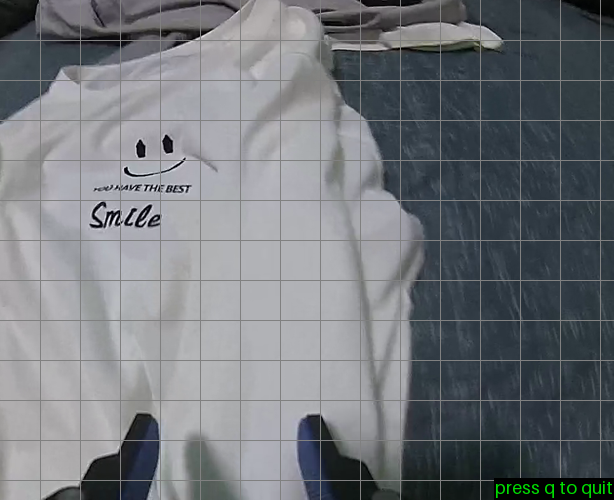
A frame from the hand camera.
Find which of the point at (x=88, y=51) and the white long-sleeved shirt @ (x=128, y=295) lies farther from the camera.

The point at (x=88, y=51)

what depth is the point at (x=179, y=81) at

26.7cm

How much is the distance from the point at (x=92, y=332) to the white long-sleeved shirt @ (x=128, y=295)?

2.4cm

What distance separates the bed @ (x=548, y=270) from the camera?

18.4cm

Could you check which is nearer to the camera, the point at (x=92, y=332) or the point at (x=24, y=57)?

The point at (x=92, y=332)

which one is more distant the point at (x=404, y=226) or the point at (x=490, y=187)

The point at (x=490, y=187)

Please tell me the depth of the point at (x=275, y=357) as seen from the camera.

14.7cm

